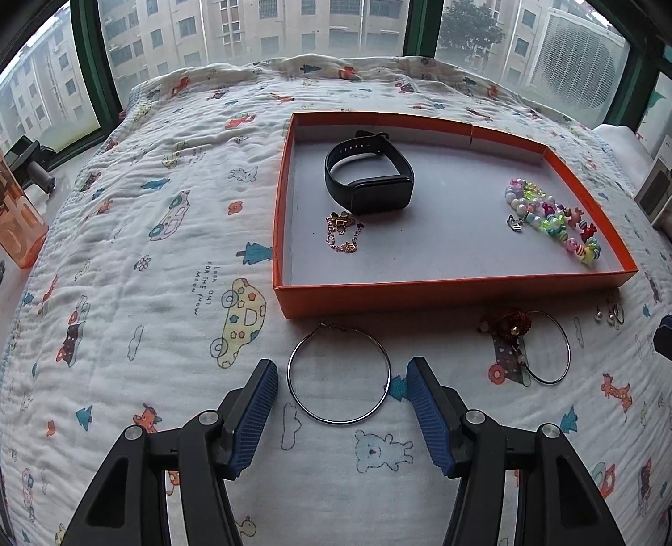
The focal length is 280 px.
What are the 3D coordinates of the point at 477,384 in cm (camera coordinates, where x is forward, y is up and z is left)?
(11.8, -5.6, -7.2)

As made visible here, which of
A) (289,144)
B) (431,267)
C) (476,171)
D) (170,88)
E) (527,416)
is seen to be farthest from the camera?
(170,88)

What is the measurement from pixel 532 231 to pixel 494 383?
0.459ft

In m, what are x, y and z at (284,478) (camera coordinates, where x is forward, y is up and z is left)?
(0.093, -0.088, 0.023)

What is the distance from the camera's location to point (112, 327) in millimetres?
131

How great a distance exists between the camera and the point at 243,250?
0.166 metres

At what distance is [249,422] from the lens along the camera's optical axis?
77 millimetres

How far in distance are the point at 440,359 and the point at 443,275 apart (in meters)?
0.052

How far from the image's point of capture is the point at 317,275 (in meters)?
0.153

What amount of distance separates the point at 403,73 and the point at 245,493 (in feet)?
1.726

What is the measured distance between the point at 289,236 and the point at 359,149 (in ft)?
0.363

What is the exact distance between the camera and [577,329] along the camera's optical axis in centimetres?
13.3

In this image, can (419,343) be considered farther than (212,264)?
No

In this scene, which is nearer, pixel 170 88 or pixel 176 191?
pixel 176 191

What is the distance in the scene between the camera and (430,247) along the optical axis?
168mm

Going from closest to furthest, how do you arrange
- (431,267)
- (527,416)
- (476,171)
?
(527,416)
(431,267)
(476,171)

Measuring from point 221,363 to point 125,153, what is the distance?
13.05 inches

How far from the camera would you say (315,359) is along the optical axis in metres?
0.127

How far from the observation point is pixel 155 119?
30.6cm

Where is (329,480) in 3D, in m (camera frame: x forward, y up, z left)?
(0.093, -0.089, 0.003)

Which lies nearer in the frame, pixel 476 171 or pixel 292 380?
pixel 292 380

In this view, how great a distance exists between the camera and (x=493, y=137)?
240 millimetres

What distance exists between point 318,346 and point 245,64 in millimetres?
476
